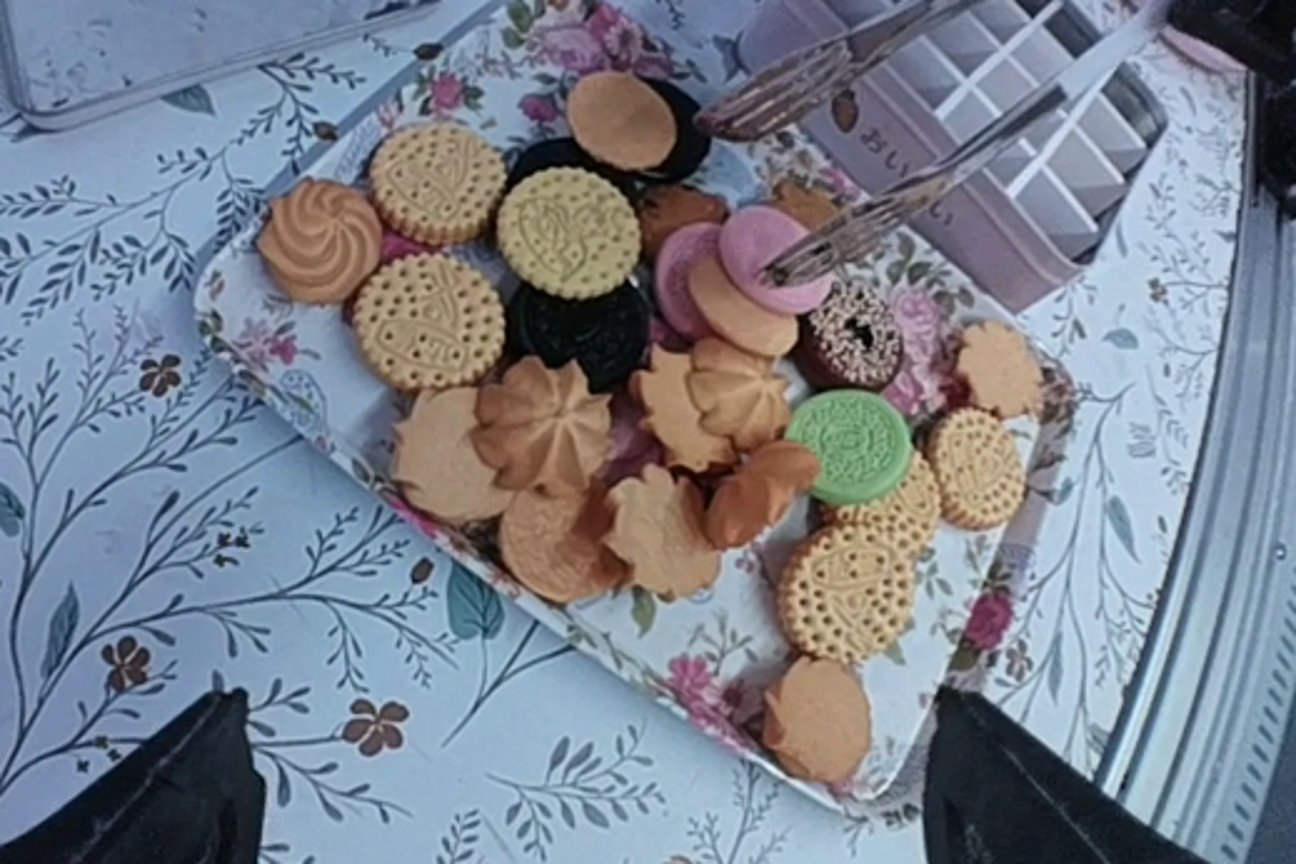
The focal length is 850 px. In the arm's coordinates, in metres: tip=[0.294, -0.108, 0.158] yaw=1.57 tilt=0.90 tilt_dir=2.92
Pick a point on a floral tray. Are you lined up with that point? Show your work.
Floral tray: at (705, 655)
Spot straight below the gripper: (450, 707)
Error right in the picture ≈ 0.080 m
Error up in the picture ≈ 0.017 m
Picture right, in the arm's axes = (cos(yaw), sin(yaw)) = (cos(1.57), sin(1.57)) = (0.001, 1.000)
Picture up, in the arm's axes = (-sin(yaw), cos(yaw)) = (-1.000, 0.001)
Move = error right · picture right + error up · picture up = 0.080 · (0.001, 1.000) + 0.017 · (-1.000, 0.001) = (-0.017, 0.080) m
Goal = tip + move = (0.294, -0.108) + (-0.017, 0.080) = (0.277, -0.028) m
Distance to move = √((-0.017)² + 0.080²) = 0.082 m
Lined up (within 0.02 m)? 0.082 ≥ 0.02, so no
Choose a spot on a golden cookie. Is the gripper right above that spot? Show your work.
Golden cookie: at (428, 315)
Spot straight below the gripper: (450, 707)
Error right in the picture ≈ -0.014 m
Error up in the picture ≈ 0.118 m
Picture right, in the arm's axes = (cos(yaw), sin(yaw)) = (cos(1.57), sin(1.57)) = (0.001, 1.000)
Picture up, in the arm's axes = (-sin(yaw), cos(yaw)) = (-1.000, 0.001)
Move = error right · picture right + error up · picture up = -0.014 · (0.001, 1.000) + 0.118 · (-1.000, 0.001) = (-0.118, -0.014) m
Goal = tip + move = (0.294, -0.108) + (-0.118, -0.014) = (0.176, -0.122) m
Distance to move = √((-0.118)² + (-0.014)²) = 0.119 m
Lined up (within 0.02 m)? 0.119 ≥ 0.02, so no
